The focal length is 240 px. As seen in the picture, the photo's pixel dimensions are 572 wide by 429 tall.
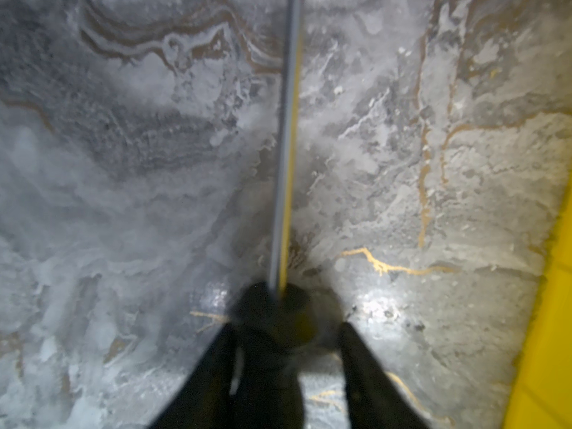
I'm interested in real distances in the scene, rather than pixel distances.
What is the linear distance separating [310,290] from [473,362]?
0.227 feet

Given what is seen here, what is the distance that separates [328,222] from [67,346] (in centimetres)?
11.2

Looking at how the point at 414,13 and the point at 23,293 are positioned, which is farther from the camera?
the point at 23,293

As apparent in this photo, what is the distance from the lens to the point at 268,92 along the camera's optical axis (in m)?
0.08

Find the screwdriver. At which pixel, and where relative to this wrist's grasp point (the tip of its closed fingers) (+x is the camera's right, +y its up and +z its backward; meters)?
(281, 222), offset (-0.003, 0.045, 0.011)

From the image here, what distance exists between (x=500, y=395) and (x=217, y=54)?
0.523ft

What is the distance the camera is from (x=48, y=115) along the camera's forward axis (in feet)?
0.27

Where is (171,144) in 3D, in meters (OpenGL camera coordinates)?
(-0.040, 0.023, -0.084)

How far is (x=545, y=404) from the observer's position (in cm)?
8.2

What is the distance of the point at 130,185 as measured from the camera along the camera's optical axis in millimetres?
87

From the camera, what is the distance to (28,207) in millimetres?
89

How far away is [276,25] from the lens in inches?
2.99

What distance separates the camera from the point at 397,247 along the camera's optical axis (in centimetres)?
8.7

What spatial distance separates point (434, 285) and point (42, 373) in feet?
0.52

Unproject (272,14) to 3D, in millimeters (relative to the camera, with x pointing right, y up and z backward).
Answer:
(-4, 60, -75)

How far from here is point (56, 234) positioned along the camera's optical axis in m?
0.09
